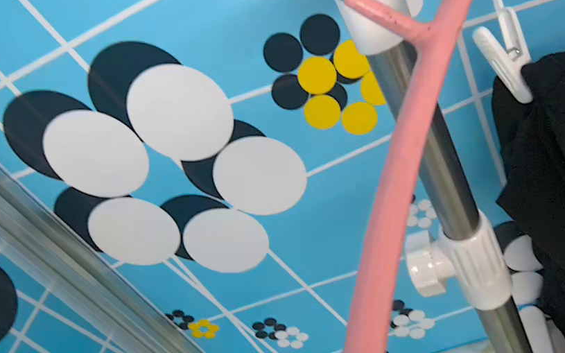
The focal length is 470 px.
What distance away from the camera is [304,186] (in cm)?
46.8

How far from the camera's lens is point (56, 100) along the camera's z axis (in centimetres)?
42.6

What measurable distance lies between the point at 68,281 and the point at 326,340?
1.036 ft

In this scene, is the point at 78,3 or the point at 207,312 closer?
the point at 78,3

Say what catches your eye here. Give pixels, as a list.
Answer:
- pale clothespin (507, 50)
- empty pink wavy hanger (374, 268)

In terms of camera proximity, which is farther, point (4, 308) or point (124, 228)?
point (124, 228)

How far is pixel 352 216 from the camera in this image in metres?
0.488

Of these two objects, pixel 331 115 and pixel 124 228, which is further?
pixel 124 228

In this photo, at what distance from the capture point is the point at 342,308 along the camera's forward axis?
573mm

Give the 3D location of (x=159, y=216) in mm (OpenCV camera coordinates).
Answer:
(-123, 38, 498)

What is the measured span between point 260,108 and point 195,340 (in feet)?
1.109

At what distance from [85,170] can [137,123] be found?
7.7 cm

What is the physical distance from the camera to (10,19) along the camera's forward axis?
0.388 meters

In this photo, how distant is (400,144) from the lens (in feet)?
0.295

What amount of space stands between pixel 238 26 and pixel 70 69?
0.147 m

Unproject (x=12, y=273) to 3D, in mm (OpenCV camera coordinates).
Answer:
(-255, 88, 478)

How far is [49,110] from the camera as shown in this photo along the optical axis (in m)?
0.433

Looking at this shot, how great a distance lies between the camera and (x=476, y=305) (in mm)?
240
